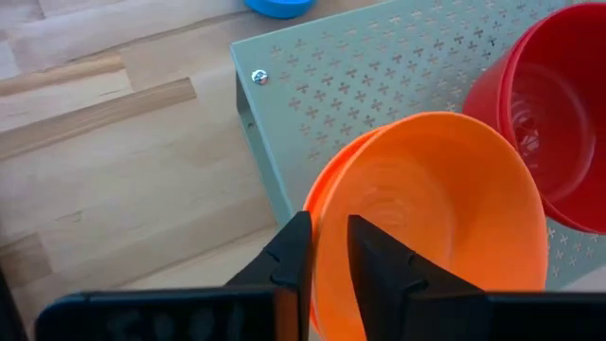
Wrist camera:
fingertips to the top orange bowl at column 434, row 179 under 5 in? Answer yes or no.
Yes.
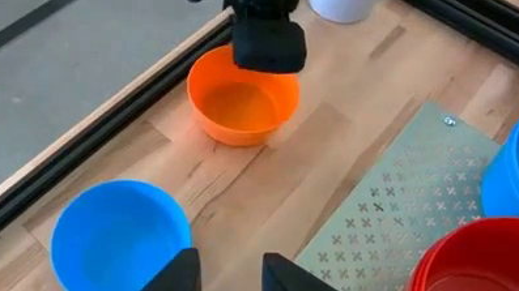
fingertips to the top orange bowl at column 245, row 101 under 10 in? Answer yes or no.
No.
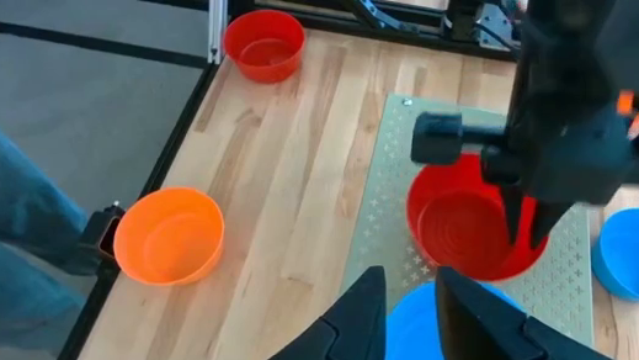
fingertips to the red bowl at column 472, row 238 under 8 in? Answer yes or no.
No.
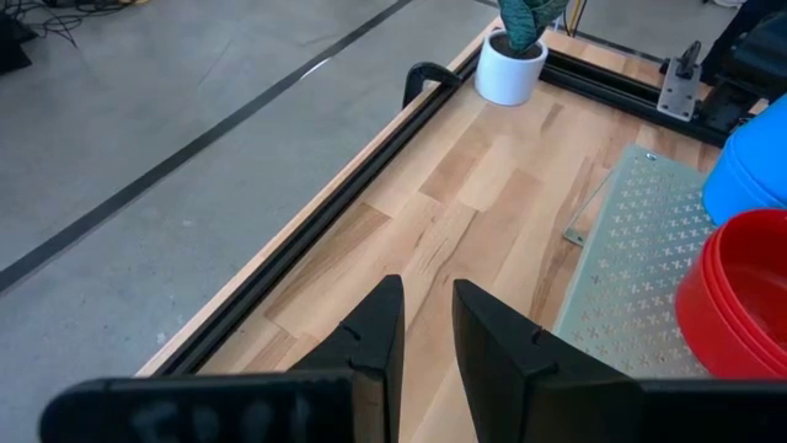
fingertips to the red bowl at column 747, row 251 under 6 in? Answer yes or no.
No.
